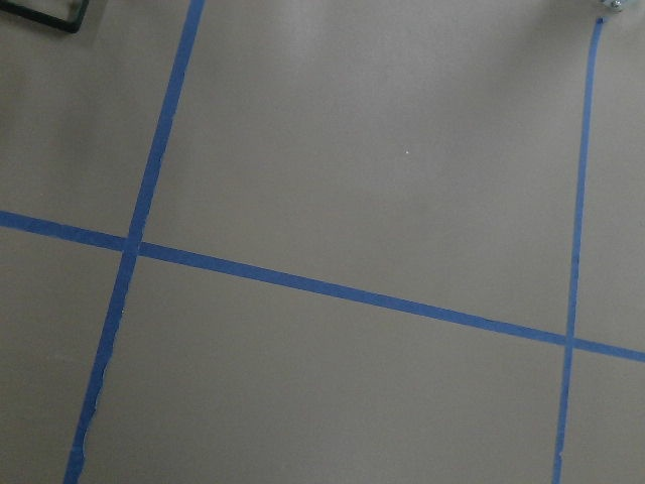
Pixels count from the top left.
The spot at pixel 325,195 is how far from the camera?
15.0 inches.
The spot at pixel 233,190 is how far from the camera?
14.0 inches.
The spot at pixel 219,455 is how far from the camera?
13.2 inches.
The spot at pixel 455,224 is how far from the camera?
16.5 inches.
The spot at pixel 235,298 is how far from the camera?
13.7 inches.
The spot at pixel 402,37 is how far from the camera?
16.5 inches.
